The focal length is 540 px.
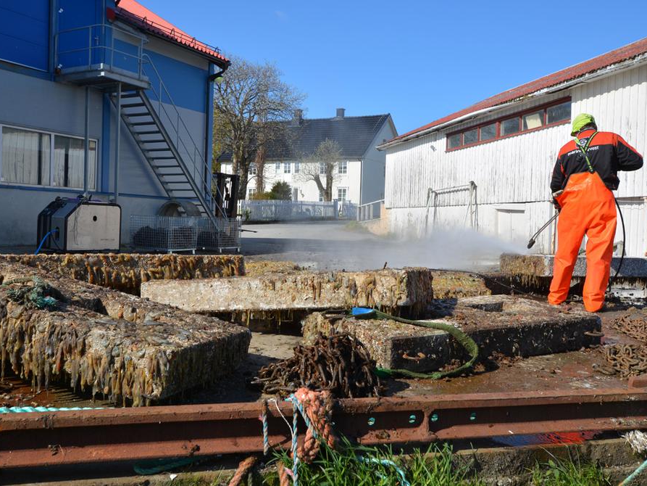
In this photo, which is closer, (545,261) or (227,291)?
(227,291)

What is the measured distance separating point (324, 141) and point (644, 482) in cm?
4902

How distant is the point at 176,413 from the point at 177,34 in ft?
50.9

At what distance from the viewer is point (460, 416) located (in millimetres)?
2837

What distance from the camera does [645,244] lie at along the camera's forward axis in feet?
40.3

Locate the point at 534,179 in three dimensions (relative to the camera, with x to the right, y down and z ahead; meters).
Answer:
(6.36, -1.91, 16.12)

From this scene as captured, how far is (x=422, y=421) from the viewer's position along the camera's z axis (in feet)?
9.17

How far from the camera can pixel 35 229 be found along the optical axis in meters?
12.8

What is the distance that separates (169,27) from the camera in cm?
1658

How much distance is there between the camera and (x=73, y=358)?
10.4 feet

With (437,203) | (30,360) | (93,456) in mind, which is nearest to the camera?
(93,456)

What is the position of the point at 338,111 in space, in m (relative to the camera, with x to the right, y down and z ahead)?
(1.60, -13.81, 56.24)

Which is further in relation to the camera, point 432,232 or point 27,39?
point 432,232

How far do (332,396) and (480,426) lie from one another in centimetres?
81

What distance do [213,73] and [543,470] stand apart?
16753 mm

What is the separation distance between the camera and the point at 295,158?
51.2m

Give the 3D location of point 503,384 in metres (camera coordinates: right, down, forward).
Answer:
(1.29, 1.01, 3.84)

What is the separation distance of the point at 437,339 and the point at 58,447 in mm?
2585

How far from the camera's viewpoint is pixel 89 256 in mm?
5448

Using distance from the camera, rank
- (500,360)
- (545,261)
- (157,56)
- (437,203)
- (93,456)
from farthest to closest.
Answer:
1. (437,203)
2. (157,56)
3. (545,261)
4. (500,360)
5. (93,456)

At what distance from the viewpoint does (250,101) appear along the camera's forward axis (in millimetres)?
39002

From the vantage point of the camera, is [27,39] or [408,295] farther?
[27,39]

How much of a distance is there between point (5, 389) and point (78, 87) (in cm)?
1206
